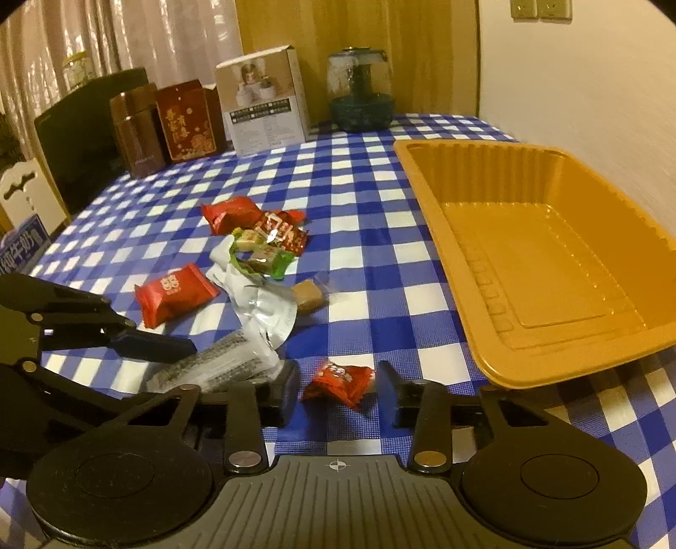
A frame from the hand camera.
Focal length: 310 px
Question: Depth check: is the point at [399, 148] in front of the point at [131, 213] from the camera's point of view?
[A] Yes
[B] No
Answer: [A] Yes

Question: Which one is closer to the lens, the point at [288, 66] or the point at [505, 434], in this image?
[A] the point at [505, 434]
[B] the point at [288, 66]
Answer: [A] the point at [505, 434]

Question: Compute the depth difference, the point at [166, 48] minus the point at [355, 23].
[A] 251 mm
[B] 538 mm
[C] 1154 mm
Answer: [B] 538 mm

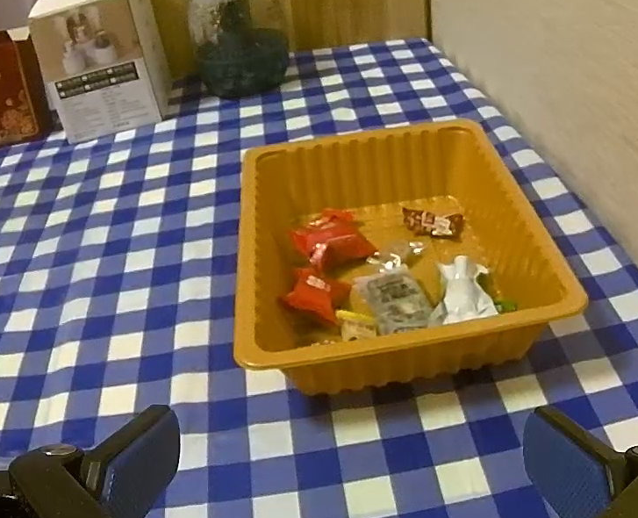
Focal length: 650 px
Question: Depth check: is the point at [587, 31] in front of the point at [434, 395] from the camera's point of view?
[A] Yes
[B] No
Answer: [B] No

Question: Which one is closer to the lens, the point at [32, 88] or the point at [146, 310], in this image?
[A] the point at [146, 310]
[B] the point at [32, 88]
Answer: [A] the point at [146, 310]

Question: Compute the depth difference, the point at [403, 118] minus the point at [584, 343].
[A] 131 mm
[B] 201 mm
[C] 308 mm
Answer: [C] 308 mm

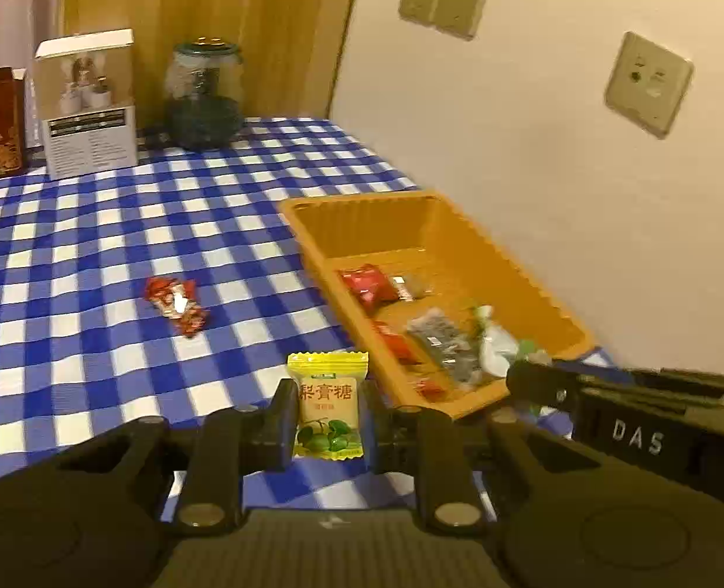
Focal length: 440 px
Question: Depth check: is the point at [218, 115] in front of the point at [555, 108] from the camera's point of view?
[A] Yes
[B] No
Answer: [B] No

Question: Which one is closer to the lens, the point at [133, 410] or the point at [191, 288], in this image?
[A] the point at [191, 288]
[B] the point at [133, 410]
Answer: [B] the point at [133, 410]

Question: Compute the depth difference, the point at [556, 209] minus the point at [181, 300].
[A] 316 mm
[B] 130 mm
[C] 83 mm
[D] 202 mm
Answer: [B] 130 mm

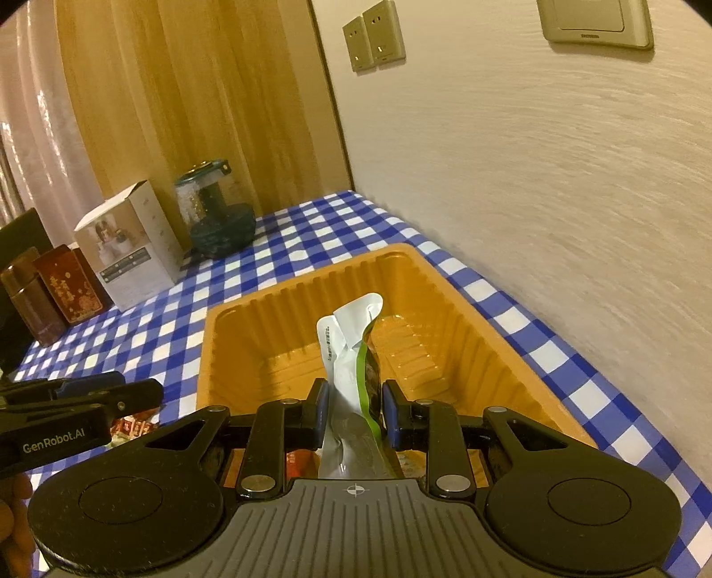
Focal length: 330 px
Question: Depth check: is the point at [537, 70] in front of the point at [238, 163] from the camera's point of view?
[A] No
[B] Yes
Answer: [B] Yes

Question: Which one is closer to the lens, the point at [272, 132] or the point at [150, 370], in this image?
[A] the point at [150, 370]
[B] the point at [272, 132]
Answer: [A] the point at [150, 370]

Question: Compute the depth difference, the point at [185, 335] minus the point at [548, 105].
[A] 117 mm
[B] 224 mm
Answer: [B] 224 mm

